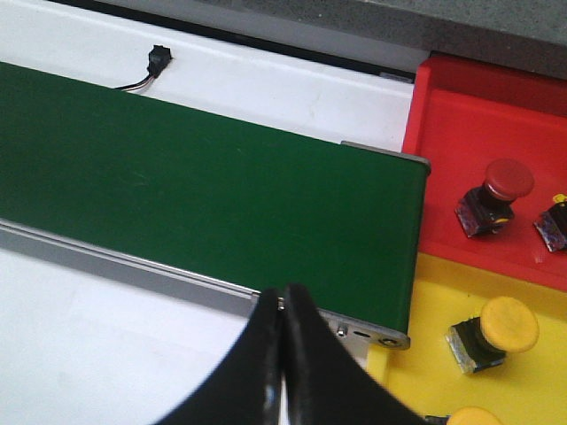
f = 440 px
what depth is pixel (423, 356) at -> Pixel (423, 356) sits about 35.6 cm away.
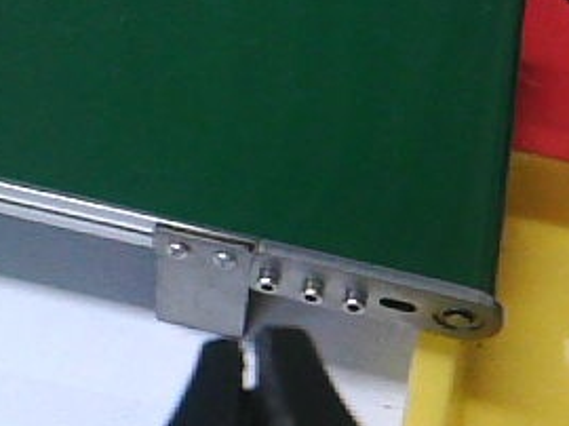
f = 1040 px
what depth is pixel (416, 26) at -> Pixel (416, 26) sits about 38.3 cm away.
